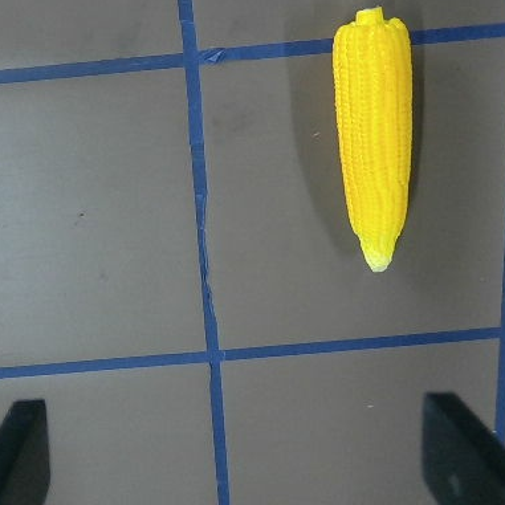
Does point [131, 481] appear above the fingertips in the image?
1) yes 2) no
2
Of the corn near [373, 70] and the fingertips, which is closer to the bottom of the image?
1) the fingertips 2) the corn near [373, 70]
1
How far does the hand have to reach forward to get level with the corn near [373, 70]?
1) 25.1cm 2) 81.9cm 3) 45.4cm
1
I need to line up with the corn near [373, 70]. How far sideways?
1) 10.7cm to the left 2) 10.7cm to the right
2
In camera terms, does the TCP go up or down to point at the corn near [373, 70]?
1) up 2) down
1
